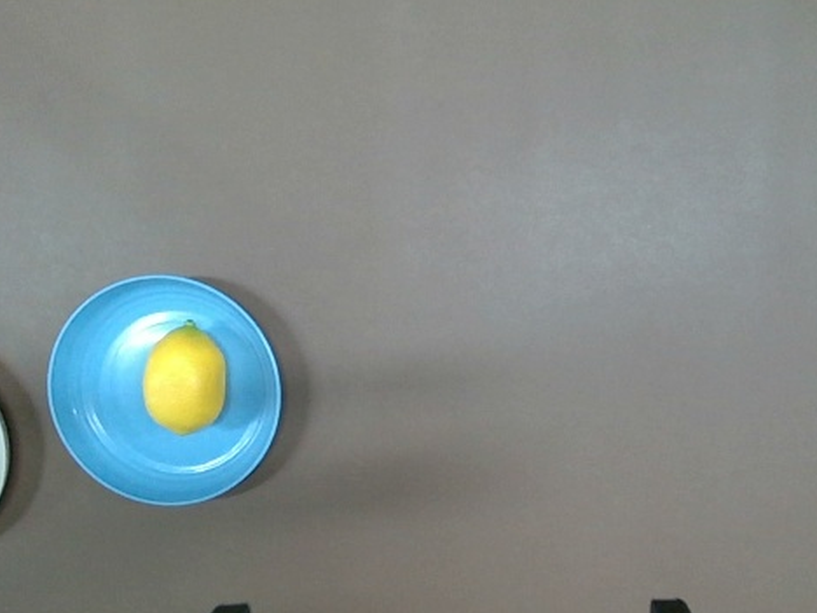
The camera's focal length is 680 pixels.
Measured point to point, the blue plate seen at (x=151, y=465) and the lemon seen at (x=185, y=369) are 11.8 cm apart.
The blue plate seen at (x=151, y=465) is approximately 19.5 cm in width.
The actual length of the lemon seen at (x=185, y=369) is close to 8.8 cm.
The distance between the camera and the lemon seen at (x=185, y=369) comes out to 52.9 cm.
